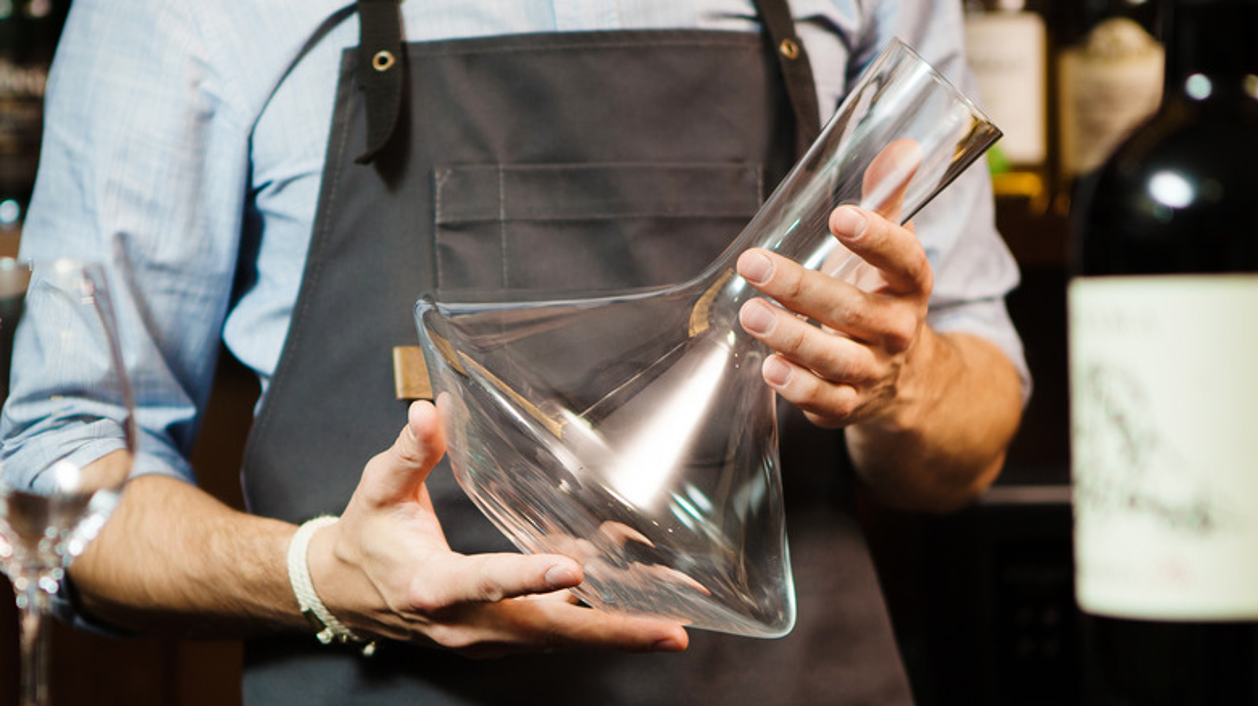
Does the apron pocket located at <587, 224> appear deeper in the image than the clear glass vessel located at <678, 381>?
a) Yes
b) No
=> a
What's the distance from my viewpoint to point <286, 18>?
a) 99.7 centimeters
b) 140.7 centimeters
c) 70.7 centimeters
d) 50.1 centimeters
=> a
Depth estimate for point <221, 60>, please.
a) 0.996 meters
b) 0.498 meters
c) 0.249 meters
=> a
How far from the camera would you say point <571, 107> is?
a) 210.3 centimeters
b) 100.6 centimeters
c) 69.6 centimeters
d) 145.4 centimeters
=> b
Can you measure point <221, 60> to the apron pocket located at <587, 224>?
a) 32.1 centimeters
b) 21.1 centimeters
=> b
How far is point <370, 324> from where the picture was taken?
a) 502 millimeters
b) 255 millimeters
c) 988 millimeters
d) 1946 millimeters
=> c
